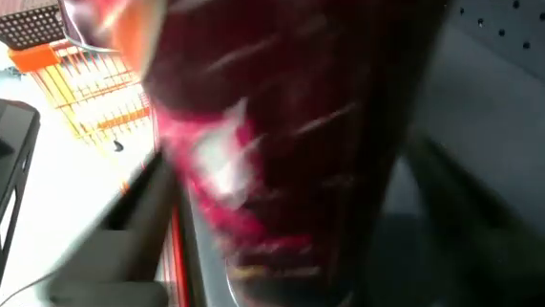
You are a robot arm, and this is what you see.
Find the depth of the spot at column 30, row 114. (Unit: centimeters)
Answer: 42.0 centimeters
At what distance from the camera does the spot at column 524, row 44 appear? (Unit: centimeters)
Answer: 24.7 centimeters
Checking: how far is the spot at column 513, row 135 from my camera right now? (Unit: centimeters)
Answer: 23.0 centimeters
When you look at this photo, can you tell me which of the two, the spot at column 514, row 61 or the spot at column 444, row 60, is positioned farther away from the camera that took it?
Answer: The spot at column 444, row 60
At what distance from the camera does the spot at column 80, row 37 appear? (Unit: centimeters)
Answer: 15.6 centimeters
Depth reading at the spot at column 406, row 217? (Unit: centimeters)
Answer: 19.1 centimeters
